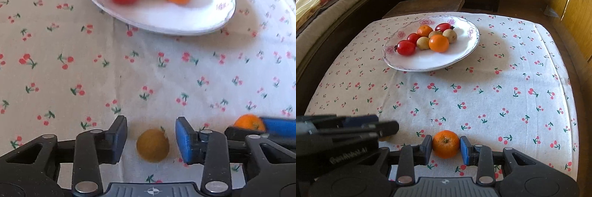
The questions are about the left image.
The brown fruit seen at <153, 145> is at a depth of fifteen centimetres.
The vector from the cloth seen at <36, 48> to the brown fruit seen at <153, 145> has a length of fourteen centimetres.
